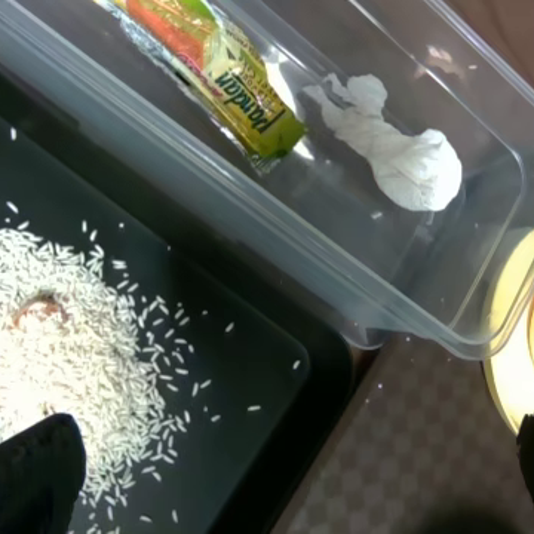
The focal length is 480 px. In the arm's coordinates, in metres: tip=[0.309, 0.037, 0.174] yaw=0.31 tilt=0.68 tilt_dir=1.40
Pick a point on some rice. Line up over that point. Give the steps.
Rice: at (30, 356)
Where the gripper would land: (181, 369)
Error right in the picture ~ -0.073 m
Error up in the picture ~ 0.007 m
Picture right, in the arm's axes = (cos(yaw), sin(yaw)) = (cos(0.31), sin(0.31)) = (0.952, 0.305)
Picture up, in the arm's axes = (-sin(yaw), cos(yaw)) = (-0.305, 0.952)
Move = error right * picture right + error up * picture up = -0.073 * (0.952, 0.305) + 0.007 * (-0.305, 0.952) = (-0.072, -0.016) m
New position = tip + move = (0.309, 0.037) + (-0.072, -0.016) = (0.237, 0.021) m
Length of the move = sqrt((-0.072)**2 + (-0.016)**2) = 0.074 m
Lined up to begin with (within 0.02 m)? 0.074 >= 0.02, so no
